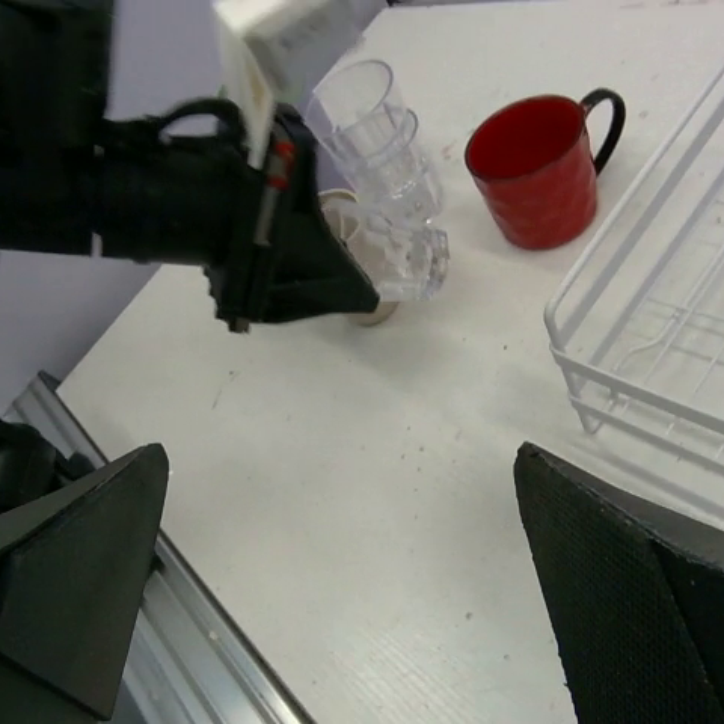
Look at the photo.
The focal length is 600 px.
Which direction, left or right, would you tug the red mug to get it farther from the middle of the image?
Right.
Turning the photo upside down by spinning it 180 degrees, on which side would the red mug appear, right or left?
Left.
